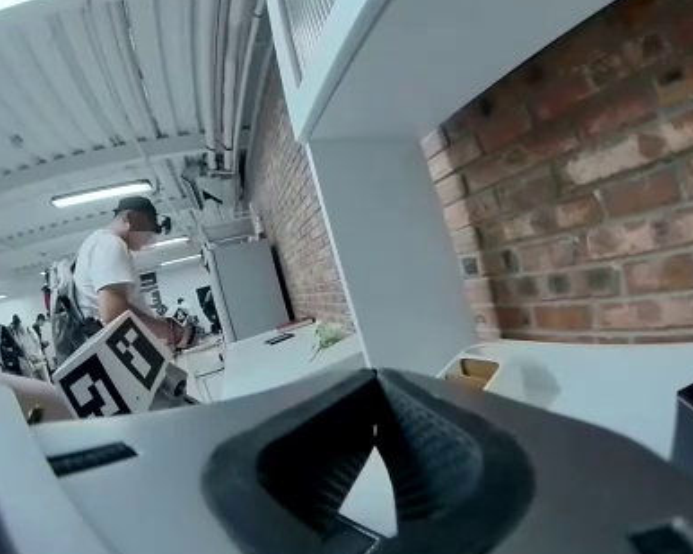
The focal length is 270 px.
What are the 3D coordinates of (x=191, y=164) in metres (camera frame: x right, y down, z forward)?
(-1.902, -1.301, 2.892)

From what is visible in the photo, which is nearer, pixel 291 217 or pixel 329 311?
pixel 329 311

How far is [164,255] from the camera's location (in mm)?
3619

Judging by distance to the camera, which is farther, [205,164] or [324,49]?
[205,164]

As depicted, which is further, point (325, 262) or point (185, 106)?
point (185, 106)

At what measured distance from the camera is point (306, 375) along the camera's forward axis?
890 mm

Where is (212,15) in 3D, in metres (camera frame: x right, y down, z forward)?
(-0.744, -1.317, 0.962)

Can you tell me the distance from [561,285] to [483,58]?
374 mm

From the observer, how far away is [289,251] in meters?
1.980

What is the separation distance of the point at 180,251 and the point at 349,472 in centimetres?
436.7

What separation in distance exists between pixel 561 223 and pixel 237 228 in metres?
2.910

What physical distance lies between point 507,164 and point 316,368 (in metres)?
0.828

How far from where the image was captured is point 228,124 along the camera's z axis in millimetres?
1973

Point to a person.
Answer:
(114, 277)

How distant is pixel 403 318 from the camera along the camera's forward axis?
43.5cm

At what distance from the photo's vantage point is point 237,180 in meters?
3.098

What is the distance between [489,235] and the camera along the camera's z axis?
1.581 feet

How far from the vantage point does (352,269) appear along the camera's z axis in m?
0.408
